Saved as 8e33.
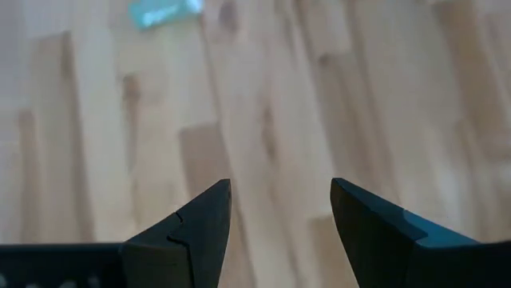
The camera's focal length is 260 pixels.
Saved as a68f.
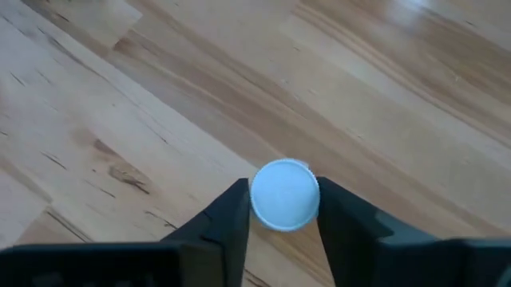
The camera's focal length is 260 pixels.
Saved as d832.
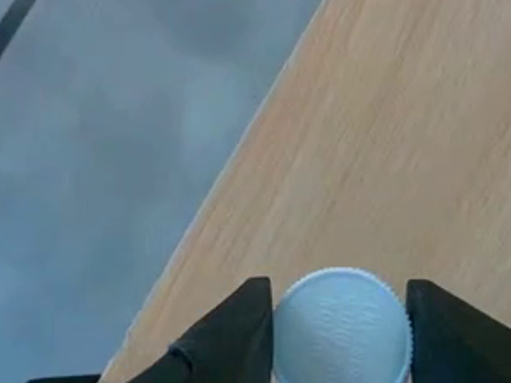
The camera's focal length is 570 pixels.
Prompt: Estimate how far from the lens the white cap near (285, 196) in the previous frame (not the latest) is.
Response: 9.4 centimeters.

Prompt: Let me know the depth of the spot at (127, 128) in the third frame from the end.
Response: 23.7 centimeters.

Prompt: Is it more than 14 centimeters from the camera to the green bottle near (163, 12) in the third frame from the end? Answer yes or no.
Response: Yes.

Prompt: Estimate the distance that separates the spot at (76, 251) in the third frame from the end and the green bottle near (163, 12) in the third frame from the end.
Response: 25.3 centimeters.

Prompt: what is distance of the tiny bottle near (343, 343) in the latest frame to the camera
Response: 10.0 centimeters.

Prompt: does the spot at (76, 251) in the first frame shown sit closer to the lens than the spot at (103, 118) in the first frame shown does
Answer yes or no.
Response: Yes.

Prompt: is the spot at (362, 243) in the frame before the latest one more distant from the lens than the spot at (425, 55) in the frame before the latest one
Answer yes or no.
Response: No.

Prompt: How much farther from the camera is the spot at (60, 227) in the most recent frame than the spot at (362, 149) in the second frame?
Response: 90.9 centimeters.

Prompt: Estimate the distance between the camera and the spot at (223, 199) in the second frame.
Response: 8.3 centimeters.

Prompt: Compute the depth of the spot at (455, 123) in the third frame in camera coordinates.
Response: 16.7 centimeters.

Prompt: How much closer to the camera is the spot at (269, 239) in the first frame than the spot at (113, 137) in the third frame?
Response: 86.1 centimeters.

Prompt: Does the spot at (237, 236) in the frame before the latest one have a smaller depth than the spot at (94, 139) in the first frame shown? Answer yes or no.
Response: Yes.

